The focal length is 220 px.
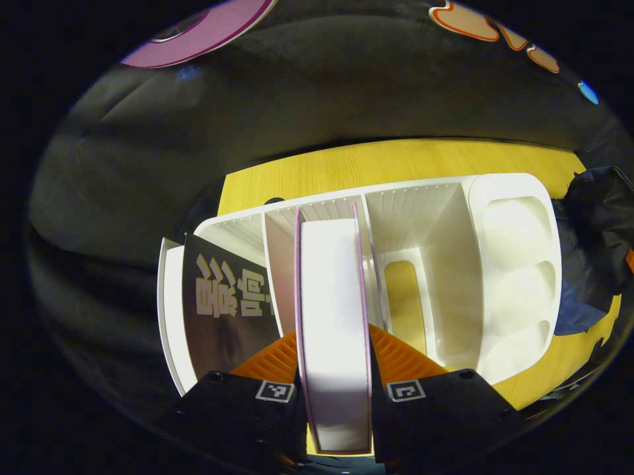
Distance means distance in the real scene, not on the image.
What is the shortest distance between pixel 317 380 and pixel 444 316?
0.209 meters

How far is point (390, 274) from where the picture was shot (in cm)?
29.0

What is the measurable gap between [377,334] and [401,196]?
0.120m

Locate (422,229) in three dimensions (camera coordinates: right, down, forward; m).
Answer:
(0.126, -0.011, 0.229)

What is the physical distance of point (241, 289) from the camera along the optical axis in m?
0.158

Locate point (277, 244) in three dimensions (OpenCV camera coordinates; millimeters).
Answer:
(-35, 7, 183)

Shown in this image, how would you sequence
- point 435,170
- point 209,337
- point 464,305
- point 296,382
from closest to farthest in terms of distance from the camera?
point 296,382 < point 209,337 < point 464,305 < point 435,170

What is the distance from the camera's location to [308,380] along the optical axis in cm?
8.2

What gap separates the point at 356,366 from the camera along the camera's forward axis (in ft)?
0.278

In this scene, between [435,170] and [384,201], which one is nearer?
[384,201]

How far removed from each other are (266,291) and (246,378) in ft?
0.439

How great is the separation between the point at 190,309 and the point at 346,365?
0.299 ft

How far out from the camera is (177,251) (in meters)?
0.114

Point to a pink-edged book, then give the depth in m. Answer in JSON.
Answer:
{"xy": [332, 317], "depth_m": 0.100}

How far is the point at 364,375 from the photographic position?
8.1 centimetres

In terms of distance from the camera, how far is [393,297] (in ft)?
0.913

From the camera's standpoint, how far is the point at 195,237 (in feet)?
0.391

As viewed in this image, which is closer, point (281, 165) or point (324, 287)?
point (324, 287)
